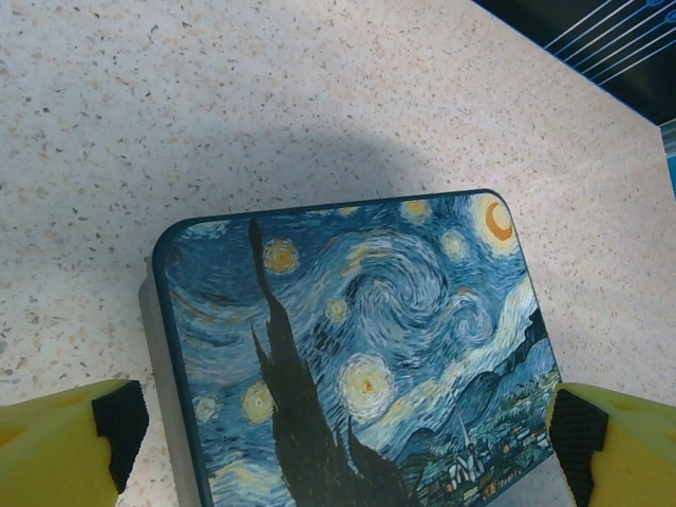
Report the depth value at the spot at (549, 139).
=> 40.2 cm
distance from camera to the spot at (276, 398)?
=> 12.8 cm
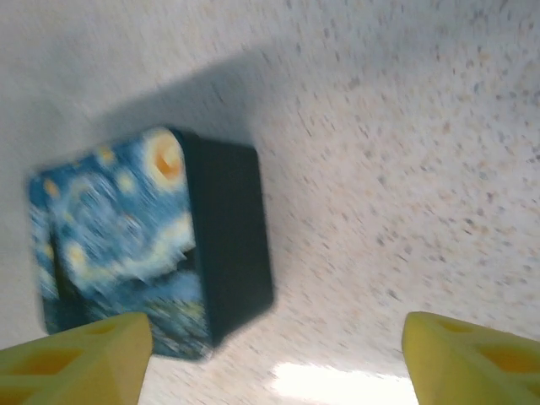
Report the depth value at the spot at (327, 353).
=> 21.8 cm
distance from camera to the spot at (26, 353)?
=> 6.9 cm
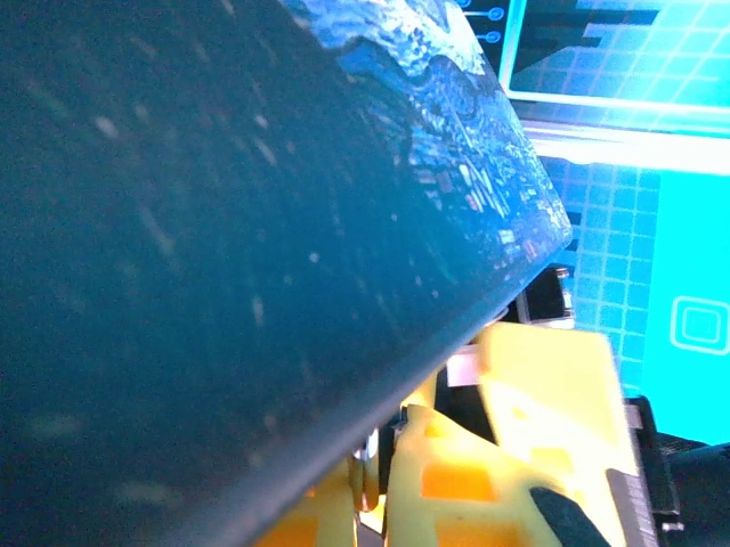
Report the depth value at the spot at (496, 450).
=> 7.2 cm
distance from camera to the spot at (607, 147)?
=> 68.2 cm
